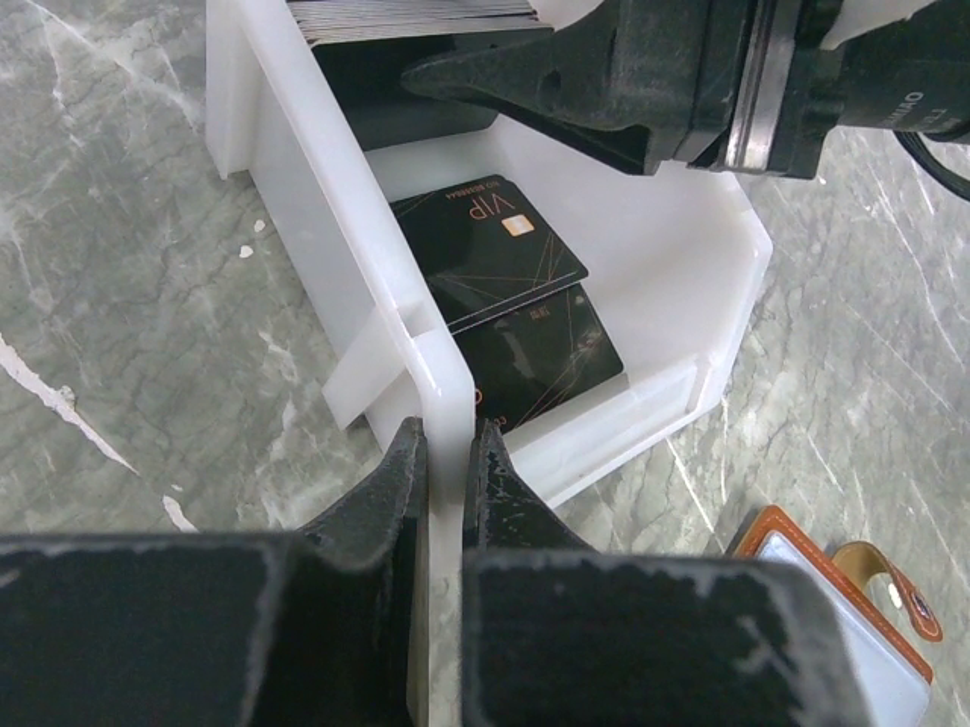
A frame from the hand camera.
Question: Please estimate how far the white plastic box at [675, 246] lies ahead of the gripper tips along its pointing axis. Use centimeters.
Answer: Something like 7.8 cm.

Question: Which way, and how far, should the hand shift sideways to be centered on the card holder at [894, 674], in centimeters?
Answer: 2.1 cm to the right, approximately.

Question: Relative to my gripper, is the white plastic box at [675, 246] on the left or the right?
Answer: For the white plastic box at [675, 246], it's right.

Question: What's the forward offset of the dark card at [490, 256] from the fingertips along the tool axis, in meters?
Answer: 0.080 m along the approach axis.

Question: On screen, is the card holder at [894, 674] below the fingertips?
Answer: Yes.

